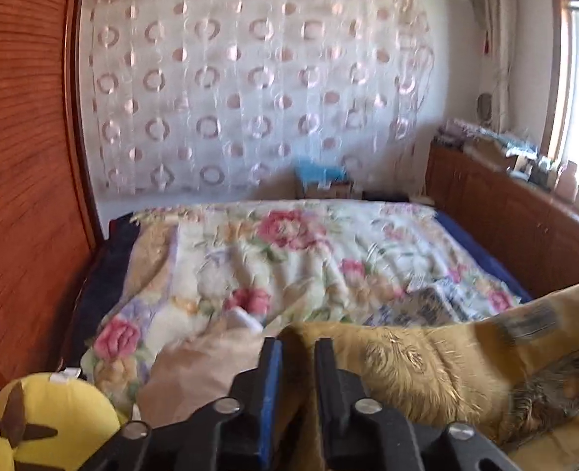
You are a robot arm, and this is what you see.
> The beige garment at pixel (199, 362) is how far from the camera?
Its depth is about 23.6 centimeters.
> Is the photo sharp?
No, it looks somewhat soft and lacks fine detail.
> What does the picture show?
A bedroom with a floral-covered bed, a patterned curtain behind it, and a gripper near some brownish-yellow fabric in front.
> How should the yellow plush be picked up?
Gently, by its soft body
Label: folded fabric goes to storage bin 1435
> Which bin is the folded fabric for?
It goes to storage bin 1435.
